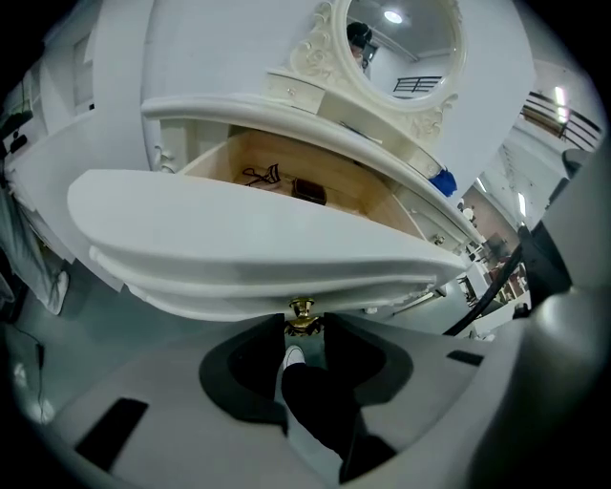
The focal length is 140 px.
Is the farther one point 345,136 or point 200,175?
point 345,136

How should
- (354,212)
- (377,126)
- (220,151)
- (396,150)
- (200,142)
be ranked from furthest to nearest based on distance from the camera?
(396,150)
(377,126)
(354,212)
(200,142)
(220,151)

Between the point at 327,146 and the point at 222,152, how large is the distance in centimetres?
13.9

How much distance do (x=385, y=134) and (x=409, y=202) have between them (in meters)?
0.345

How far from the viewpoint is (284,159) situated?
0.241 meters

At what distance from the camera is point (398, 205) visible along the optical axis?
231 mm

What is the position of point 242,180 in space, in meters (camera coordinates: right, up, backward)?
(-0.113, 0.116, -0.236)

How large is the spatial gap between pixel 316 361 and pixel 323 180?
795mm

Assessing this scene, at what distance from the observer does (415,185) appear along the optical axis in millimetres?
219

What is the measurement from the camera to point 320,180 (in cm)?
27.7

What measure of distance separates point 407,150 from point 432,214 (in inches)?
13.57

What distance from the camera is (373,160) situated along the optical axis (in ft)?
0.616

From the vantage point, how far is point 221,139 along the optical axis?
17.4 centimetres

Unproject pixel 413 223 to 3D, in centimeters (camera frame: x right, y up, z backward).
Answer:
(15.9, 3.1, -18.0)

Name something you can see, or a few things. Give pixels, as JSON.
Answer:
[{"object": "brass knob", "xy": [303, 314]}]

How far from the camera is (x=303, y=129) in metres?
0.149

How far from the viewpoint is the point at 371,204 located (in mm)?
297

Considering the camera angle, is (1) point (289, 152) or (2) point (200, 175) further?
(1) point (289, 152)
